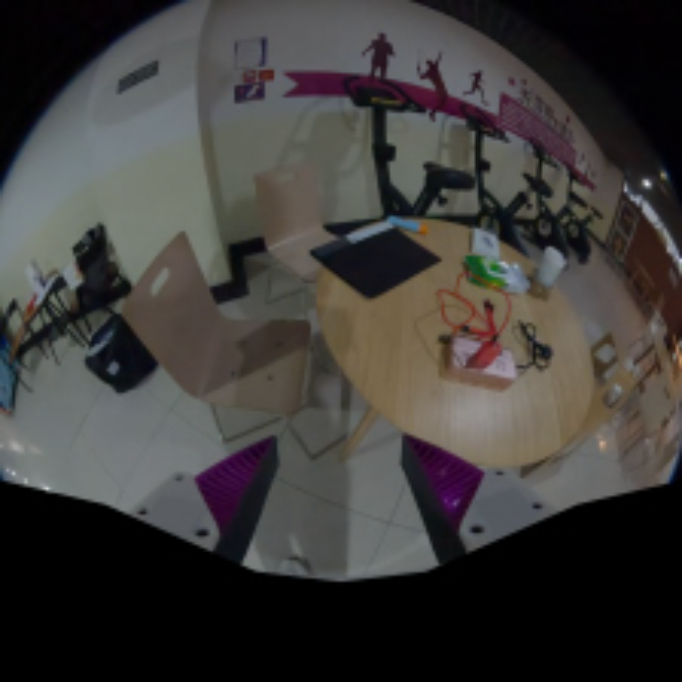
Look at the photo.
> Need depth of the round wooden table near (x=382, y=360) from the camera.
518 millimeters, roughly.
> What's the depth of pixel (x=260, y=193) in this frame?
Close to 1105 millimeters.
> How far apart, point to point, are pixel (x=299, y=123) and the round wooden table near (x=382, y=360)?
My estimate is 1803 millimeters.
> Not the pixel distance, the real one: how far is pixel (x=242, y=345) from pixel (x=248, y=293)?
I'd say 823 millimeters.
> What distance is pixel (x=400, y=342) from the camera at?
That's 547 millimeters.
